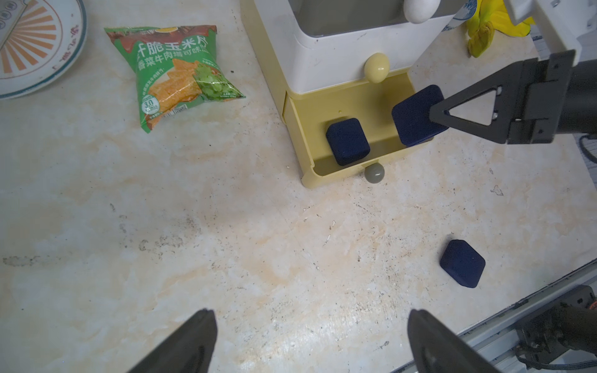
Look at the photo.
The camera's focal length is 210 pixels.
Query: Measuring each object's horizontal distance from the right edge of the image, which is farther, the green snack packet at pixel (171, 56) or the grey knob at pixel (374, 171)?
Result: the green snack packet
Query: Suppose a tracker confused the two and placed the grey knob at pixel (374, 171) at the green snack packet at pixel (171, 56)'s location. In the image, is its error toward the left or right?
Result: left
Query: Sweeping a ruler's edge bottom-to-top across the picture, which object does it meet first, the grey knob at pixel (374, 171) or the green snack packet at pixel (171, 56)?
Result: the grey knob
